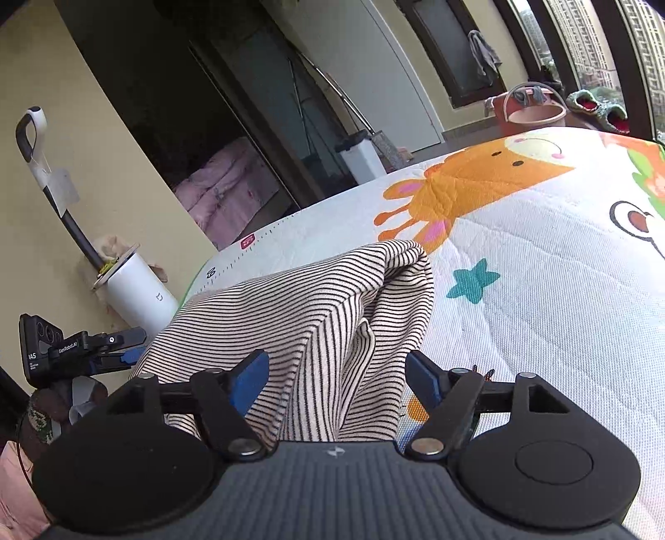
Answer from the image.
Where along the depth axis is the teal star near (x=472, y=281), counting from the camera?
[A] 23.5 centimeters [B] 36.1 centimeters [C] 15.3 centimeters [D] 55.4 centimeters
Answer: A
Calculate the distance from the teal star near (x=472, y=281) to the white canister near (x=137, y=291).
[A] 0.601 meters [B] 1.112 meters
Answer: A
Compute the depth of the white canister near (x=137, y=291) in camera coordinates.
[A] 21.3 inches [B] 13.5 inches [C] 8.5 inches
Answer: A
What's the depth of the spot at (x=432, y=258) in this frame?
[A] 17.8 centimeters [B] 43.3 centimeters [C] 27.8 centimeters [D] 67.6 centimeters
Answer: C
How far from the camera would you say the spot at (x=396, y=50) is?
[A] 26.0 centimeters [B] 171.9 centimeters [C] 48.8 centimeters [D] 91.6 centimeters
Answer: B
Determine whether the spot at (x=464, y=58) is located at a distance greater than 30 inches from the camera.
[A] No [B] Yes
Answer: B
